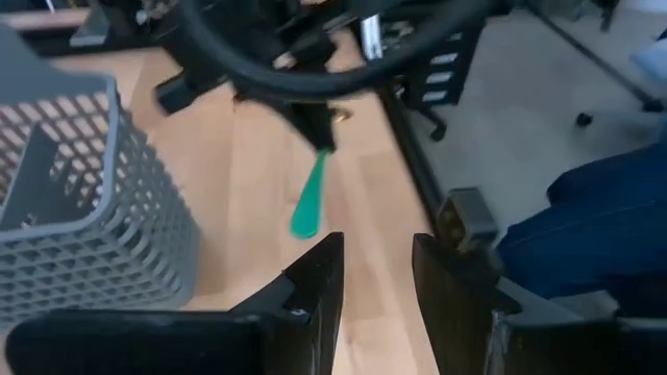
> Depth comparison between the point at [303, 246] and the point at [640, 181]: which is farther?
point at [640, 181]
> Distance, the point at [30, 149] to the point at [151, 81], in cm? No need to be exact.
31
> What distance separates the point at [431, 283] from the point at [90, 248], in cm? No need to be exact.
19
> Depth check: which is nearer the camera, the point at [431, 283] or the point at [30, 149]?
point at [431, 283]
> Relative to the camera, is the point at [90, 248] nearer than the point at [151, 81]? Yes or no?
yes
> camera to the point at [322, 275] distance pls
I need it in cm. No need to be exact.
8
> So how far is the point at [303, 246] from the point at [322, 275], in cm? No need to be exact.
23
